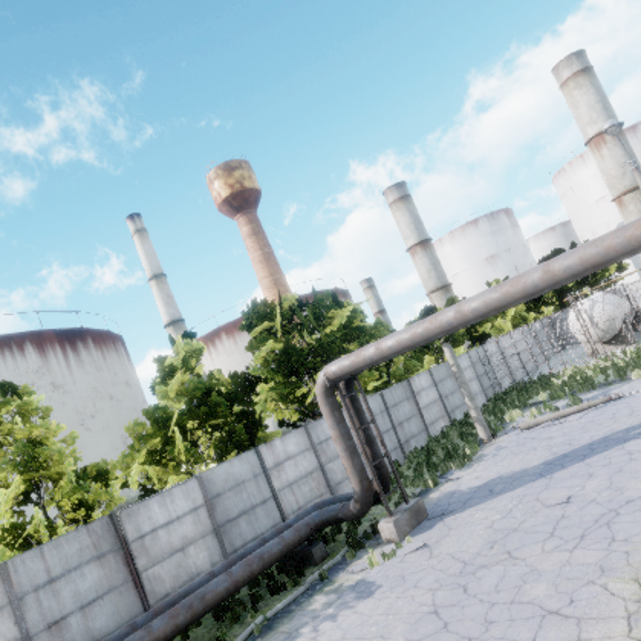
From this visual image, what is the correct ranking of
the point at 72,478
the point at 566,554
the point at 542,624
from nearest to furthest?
the point at 542,624, the point at 566,554, the point at 72,478

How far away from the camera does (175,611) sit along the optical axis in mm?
10615

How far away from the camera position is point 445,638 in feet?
25.8

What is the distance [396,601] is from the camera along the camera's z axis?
9.79 m

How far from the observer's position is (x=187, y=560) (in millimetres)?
14120

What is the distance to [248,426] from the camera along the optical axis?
1855cm

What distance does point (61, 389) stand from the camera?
239 ft

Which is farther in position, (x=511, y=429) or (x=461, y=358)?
(x=461, y=358)

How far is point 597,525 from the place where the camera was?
9.90 m

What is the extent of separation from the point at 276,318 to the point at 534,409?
1312 cm

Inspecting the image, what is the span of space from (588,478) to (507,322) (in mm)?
37777

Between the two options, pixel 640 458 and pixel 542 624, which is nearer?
pixel 542 624

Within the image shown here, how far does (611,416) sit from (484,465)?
190 inches

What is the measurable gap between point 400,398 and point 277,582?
14129mm

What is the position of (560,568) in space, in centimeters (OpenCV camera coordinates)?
(439, 458, 876)

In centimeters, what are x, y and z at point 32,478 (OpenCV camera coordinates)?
(-863, 478, 1395)

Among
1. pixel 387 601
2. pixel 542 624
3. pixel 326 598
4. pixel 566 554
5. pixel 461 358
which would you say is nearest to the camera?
pixel 542 624

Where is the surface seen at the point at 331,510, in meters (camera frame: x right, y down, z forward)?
(0.32, 5.96, 14.73)

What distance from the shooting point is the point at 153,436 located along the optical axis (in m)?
18.0

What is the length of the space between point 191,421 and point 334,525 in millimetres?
8005

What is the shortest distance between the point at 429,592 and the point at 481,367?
2645 cm

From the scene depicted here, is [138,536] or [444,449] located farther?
[444,449]

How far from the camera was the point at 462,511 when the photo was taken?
542 inches
